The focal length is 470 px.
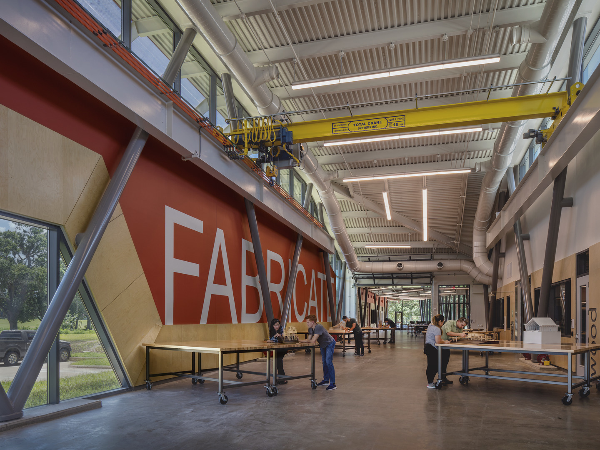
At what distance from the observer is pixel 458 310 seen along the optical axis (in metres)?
32.1

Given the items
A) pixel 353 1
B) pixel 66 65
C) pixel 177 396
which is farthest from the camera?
pixel 353 1

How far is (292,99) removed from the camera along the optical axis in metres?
12.9

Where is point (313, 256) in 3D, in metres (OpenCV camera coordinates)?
(0.57, 1.35, 20.30)

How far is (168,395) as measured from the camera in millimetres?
7035

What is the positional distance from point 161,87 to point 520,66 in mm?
7391

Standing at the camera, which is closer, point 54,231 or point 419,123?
point 54,231

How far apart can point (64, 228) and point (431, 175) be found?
13028 mm

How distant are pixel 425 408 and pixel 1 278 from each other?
18.1 ft

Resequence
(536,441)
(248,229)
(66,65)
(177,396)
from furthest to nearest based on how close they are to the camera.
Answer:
(248,229)
(177,396)
(66,65)
(536,441)

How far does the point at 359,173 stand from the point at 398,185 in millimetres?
2156

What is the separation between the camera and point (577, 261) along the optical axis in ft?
32.5

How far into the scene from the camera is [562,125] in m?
8.97

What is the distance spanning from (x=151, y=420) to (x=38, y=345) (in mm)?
1579

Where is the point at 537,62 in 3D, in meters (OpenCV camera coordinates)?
(4.73, -3.23, 9.37)

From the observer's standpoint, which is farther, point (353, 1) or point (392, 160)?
point (392, 160)

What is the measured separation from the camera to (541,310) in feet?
35.5

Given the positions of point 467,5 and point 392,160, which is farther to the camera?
point 392,160

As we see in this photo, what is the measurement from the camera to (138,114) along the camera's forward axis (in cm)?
712

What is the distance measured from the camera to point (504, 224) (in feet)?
52.1

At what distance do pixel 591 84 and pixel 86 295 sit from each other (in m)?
8.35

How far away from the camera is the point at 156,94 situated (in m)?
7.71

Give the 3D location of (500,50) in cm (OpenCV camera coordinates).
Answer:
(457, -398, 1074)
